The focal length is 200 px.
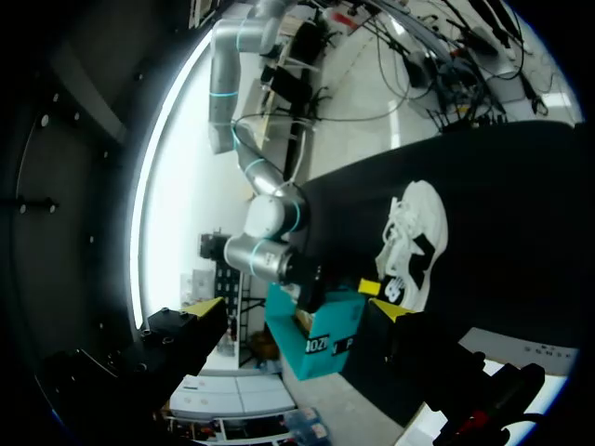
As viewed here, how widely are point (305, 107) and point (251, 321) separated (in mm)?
3904

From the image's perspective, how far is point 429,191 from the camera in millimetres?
321

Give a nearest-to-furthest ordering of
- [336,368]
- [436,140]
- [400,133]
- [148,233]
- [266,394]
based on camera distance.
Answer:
[436,140]
[336,368]
[400,133]
[266,394]
[148,233]

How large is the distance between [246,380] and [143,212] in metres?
3.246

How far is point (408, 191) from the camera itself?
0.356 m

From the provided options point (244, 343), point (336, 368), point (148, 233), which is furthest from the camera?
point (244, 343)

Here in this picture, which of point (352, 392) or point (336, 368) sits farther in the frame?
point (352, 392)

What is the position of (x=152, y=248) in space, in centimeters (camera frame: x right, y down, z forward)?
(-237.6, 33.7, 257.6)

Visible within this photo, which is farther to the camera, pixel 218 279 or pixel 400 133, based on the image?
pixel 218 279

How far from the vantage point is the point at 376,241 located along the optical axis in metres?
0.494

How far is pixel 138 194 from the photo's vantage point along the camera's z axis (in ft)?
7.096

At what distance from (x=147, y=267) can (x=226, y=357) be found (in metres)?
2.125

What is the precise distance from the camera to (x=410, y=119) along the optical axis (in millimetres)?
1179

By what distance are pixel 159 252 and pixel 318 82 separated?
4.065m

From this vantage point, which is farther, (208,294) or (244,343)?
(244,343)

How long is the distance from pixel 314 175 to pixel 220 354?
3502 mm

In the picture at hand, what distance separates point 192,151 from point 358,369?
3.415 metres

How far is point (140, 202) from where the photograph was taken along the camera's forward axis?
2.240 m

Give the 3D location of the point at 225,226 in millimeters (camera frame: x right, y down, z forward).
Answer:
(-1173, -28, 3041)

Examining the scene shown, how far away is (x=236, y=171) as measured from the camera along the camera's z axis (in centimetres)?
307.6

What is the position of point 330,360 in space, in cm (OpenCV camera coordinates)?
(9.5, 38.8, 47.3)

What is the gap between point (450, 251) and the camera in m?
0.295

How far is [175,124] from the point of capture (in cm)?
255.2
